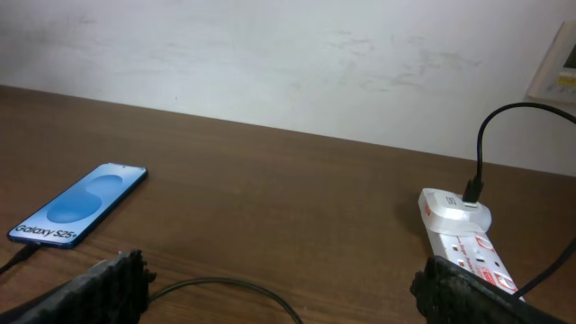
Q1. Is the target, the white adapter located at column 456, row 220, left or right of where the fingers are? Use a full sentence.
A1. With the gripper as reference, the white adapter located at column 456, row 220 sits to the right.

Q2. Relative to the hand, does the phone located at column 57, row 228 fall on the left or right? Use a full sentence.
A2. The phone located at column 57, row 228 is positioned to the gripper's left.

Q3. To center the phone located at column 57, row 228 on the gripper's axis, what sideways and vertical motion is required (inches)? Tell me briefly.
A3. It's 10 in left and 5 in down.

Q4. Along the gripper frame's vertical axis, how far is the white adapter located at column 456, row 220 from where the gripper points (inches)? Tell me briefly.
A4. Shift 5 in down.

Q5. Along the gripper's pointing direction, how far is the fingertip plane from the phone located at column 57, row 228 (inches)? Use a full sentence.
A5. Measured along the approach axis, the fingertips are short of the phone located at column 57, row 228 by 7 in.

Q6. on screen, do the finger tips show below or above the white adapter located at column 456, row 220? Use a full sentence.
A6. In the image, the finger tips are below the white adapter located at column 456, row 220.

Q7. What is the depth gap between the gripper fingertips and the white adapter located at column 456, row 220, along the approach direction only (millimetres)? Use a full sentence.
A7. Ignoring sideways offset, the white adapter located at column 456, row 220 is ahead of the fingertips along the approach axis by 203 mm.

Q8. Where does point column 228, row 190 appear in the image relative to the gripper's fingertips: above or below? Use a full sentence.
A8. Point column 228, row 190 appears above the gripper's fingertips in the image.

